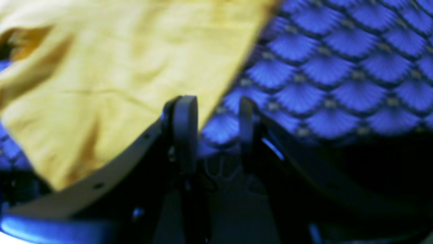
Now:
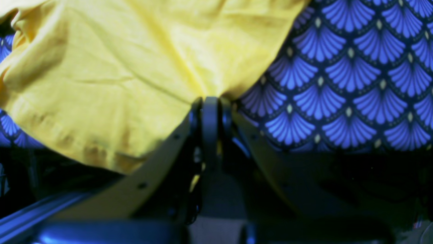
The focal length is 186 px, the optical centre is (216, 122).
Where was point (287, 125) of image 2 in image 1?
hidden
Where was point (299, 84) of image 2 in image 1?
[278, 83]
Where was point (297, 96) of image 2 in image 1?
[277, 94]
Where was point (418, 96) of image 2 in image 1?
[393, 81]
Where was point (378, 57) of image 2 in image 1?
[347, 51]
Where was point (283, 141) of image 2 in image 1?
hidden
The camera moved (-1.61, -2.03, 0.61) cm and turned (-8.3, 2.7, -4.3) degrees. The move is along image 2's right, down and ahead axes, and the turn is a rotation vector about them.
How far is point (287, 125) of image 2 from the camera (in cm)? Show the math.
Same point in image 1: hidden, so can't triangulate
Depth by eye ≈ 13.7 cm
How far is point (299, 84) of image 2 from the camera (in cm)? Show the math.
Same point in image 1: (278, 83)
Lens distortion: small
Corrected for the turn = (278, 83) rotated by (8.3, -2.7, 4.3) degrees = (274, 59)
Disparity in x = 274 − 299 = -25 px
Pixels from centre = 274 − 216 = 58 px
Depth = (focal length × move right − pixels from centre × move ahead) / disparity = (186 × (-1.61) − 58 × 0.61) / (-25) = (-299.46 − 35.38) / (-25) = -334.84 / (-25) = 13.4 cm
